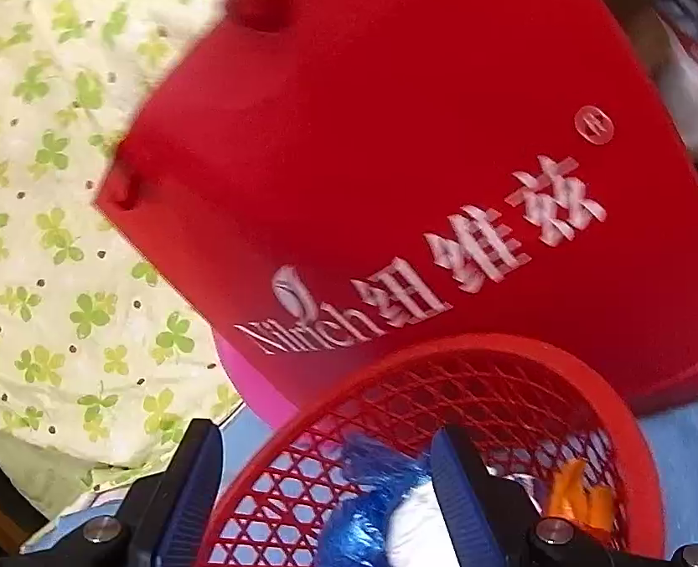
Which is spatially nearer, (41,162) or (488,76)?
(488,76)

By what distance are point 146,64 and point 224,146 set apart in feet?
1.947

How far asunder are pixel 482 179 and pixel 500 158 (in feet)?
0.040

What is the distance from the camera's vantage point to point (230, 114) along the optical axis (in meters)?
0.211

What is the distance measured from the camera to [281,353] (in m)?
0.352

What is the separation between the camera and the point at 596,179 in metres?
0.198

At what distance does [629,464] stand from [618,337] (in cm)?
11.6

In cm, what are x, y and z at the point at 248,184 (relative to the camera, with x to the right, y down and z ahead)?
(-4.6, -4.6, 23.3)

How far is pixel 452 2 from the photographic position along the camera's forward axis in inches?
6.71

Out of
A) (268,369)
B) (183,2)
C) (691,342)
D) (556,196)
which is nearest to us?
(556,196)

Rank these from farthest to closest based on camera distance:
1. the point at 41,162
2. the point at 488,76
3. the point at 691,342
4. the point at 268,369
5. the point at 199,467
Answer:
1. the point at 41,162
2. the point at 268,369
3. the point at 691,342
4. the point at 488,76
5. the point at 199,467

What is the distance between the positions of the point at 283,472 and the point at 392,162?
0.605ft

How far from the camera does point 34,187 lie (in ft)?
3.405

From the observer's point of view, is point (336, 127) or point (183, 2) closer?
point (336, 127)

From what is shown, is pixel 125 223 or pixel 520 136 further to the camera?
pixel 125 223

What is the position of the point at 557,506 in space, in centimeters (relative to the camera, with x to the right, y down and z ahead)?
(7.5, 7.8, 15.9)

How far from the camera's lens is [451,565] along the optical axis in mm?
146

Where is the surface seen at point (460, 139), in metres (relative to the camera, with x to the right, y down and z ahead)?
(0.046, -0.059, 0.201)

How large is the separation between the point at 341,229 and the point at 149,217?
12.3 centimetres

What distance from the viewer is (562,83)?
0.591 ft

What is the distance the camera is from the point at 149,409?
0.995 metres

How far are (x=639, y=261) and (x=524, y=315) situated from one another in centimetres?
6.3

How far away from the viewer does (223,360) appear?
2.105 ft
